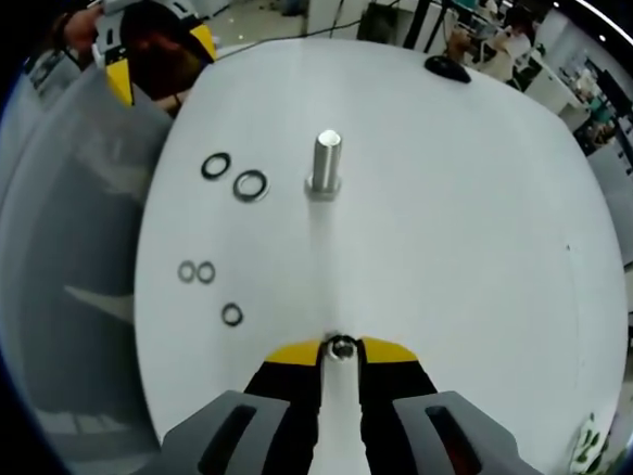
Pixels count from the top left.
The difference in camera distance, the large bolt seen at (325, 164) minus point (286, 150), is -0.060 meters.
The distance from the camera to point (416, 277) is 0.183 meters.
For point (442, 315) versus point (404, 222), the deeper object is point (404, 222).
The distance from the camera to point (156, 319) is 0.162 meters.
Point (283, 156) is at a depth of 0.222 meters.
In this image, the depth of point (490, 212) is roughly 0.212 meters.
